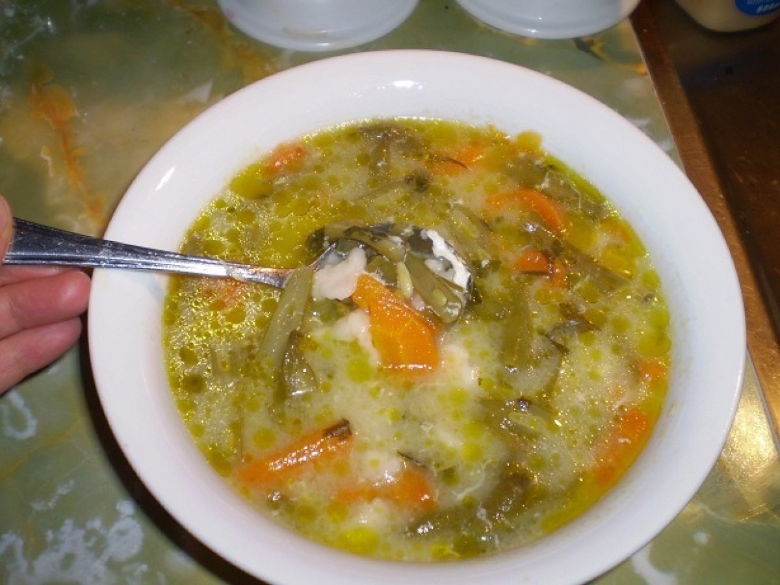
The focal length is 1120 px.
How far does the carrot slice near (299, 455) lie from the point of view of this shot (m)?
Roughly 0.368 m from the viewpoint.

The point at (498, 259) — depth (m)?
About 0.409 m.

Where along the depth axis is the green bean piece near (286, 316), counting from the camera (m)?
The camera is 0.385 m from the green bean piece near (286, 316).

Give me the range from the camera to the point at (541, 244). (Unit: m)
The depth is 0.410 m.

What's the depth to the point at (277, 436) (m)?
The point at (277, 436) sits about 0.372 m away.

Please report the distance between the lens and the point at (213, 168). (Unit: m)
I'd say 0.404 m.

